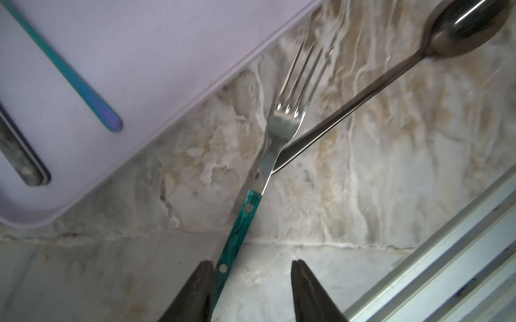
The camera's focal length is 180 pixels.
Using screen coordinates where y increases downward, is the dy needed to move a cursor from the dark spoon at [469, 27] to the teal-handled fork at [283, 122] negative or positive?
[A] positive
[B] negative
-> A
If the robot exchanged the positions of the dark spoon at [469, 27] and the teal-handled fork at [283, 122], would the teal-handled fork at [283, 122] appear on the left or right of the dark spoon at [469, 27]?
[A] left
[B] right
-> B
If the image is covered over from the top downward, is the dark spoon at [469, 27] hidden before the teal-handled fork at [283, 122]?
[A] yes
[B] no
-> A
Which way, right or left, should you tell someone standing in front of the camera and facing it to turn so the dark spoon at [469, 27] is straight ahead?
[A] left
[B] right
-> A
